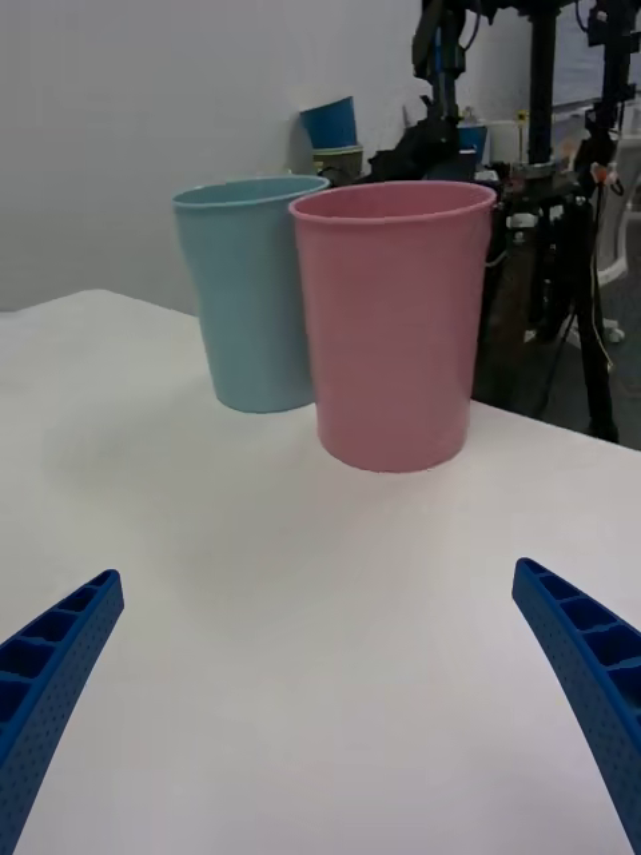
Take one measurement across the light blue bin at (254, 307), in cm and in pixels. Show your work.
Real size ~ 26.7 cm
Edge pixels: (249, 181), (275, 412)
Size in pixels = sqrt((275 - 249)**2 + (412 - 181)**2) = 232 px
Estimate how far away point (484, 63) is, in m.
2.719
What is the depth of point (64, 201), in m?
1.434
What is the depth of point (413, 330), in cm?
40.0
